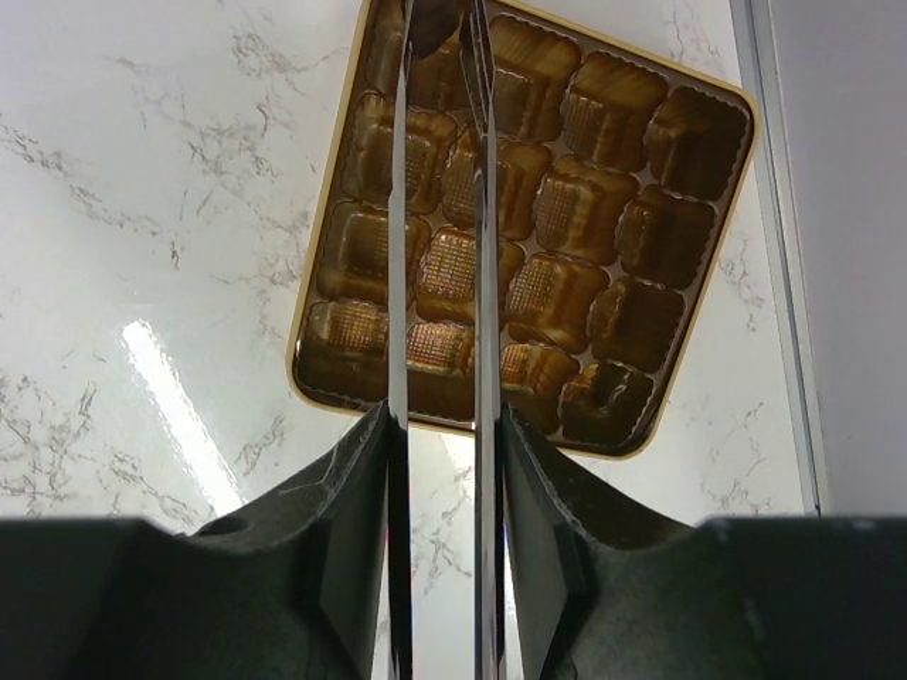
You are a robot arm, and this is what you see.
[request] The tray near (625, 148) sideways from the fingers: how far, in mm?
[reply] 82 right
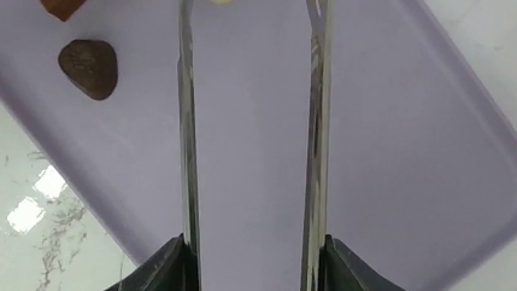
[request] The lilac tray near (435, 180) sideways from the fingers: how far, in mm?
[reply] 108 right
